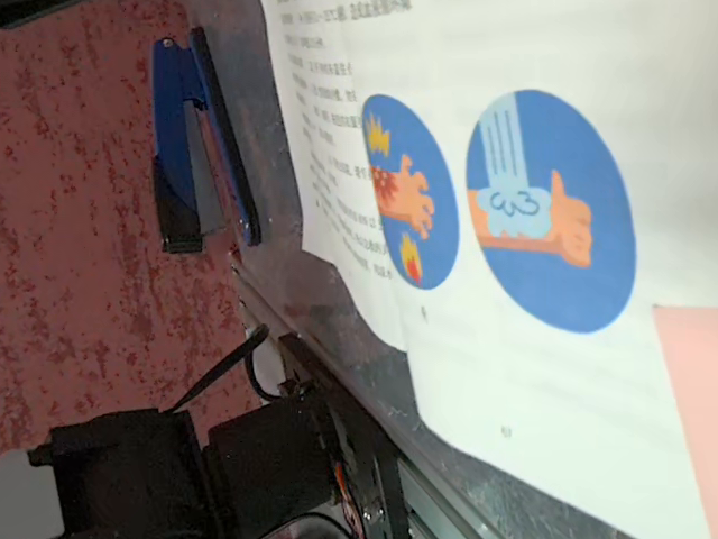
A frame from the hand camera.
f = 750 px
1. How much extra depth does pixel (119, 62) have over pixel (518, 375)? Answer in a sentence.
From the viewpoint, pixel (119, 62) is farther than pixel (518, 375) by approximately 55.0 cm.
2. What is the distance between the camera and pixel (208, 195)? Answer in a sentence.
In camera coordinates, pixel (208, 195) has a depth of 61.2 cm.
3. Okay, pixel (369, 409) versus pixel (681, 386): which one's closer to the camera? Answer in a sentence.
For pixel (369, 409) versus pixel (681, 386), closer to the camera is pixel (681, 386).
